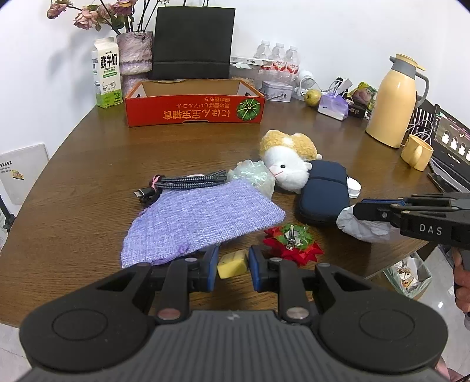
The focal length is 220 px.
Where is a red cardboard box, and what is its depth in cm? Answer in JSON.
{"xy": [154, 102], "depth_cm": 43.0}
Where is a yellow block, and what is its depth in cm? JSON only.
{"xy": [232, 264], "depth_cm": 13.4}
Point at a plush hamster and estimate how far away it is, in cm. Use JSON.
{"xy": [284, 154], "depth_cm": 31.0}
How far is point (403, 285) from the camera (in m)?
0.648
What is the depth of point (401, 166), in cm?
47.3
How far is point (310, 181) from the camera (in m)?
0.295
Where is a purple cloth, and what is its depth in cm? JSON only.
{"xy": [188, 220], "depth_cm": 20.0}
